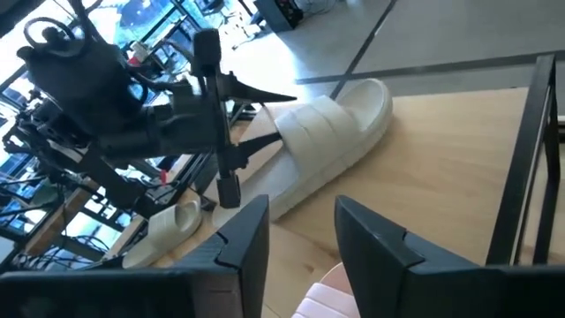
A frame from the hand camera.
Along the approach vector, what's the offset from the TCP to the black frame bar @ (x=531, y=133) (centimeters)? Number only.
9.9
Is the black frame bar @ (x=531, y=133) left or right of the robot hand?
right
